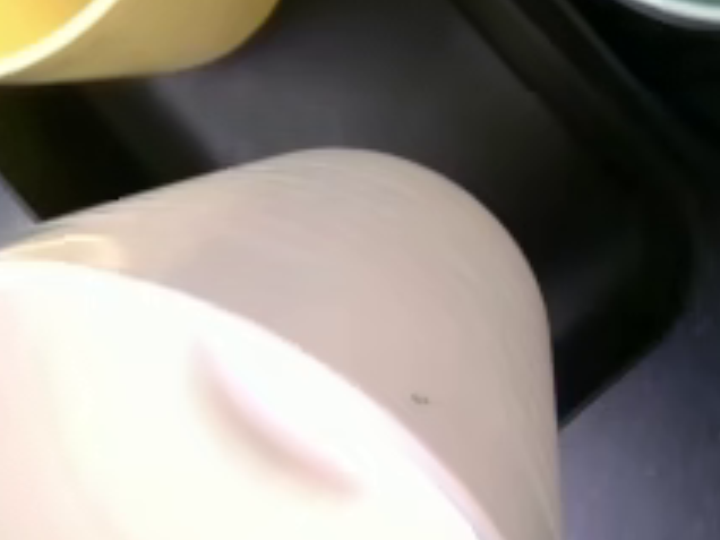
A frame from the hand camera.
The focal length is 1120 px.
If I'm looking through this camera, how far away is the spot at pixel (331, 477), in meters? 0.159 meters
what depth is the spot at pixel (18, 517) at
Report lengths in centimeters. 12.4 centimeters
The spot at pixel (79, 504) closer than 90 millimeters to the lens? no
